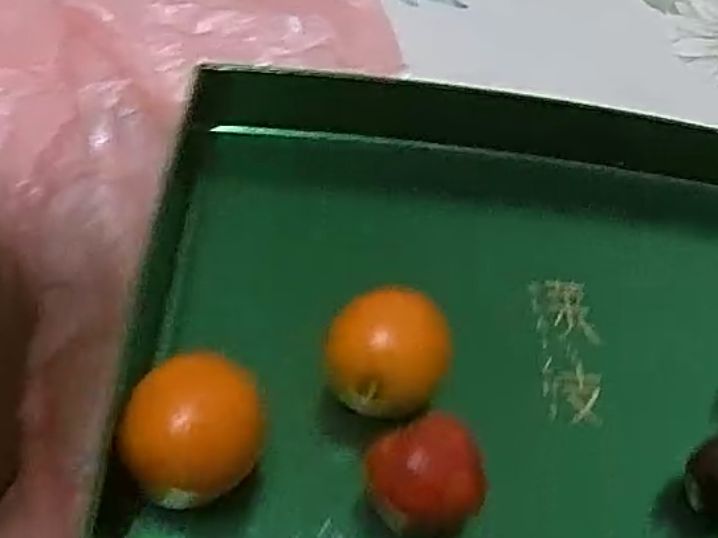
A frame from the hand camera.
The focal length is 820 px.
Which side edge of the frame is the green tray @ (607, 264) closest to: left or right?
right
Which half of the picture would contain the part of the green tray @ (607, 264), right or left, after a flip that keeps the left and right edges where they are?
right
